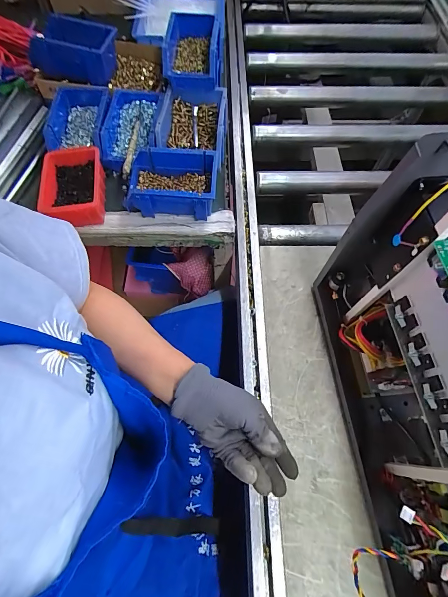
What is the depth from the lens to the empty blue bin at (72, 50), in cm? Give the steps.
Opposite edges: (29, 53), (116, 53)
Physical span across the view ≈ 18.6 cm
Span in pixels = 116 - 29 = 87 px
Focal length ≈ 320 px
Distance = focal length × physical span / span in pixels = 320 × 18.6 / 87 = 68.4 cm
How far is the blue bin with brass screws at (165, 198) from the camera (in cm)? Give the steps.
Opposite edges: (128, 185), (216, 185)
Physical span across the view ≈ 15.8 cm
Span in pixels = 216 - 128 = 88 px
Distance = focal length × physical span / span in pixels = 320 × 15.8 / 88 = 57.5 cm
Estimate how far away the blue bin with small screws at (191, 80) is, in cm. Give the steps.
Opposite edges: (188, 14), (188, 91)
Physical span across the view ≈ 15.8 cm
Span in pixels = 91 - 14 = 77 px
Distance = focal length × physical span / span in pixels = 320 × 15.8 / 77 = 65.7 cm
